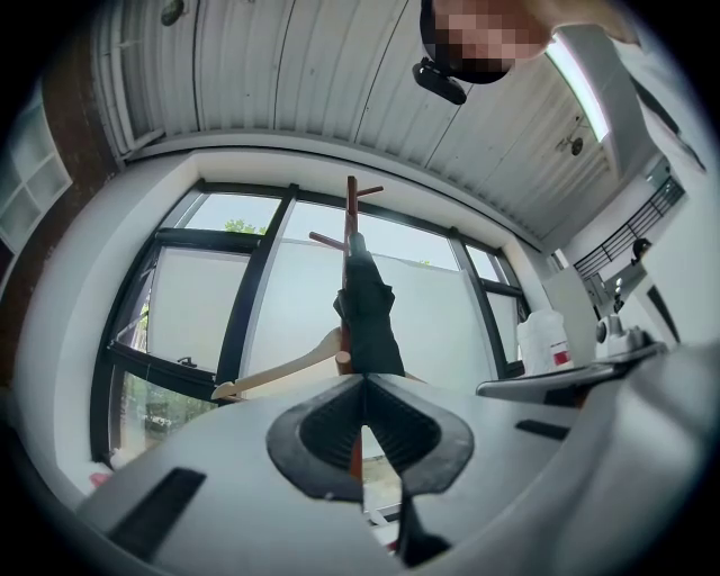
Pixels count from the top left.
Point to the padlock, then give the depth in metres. Not in view
Where in the image can you see the umbrella? (370, 318)
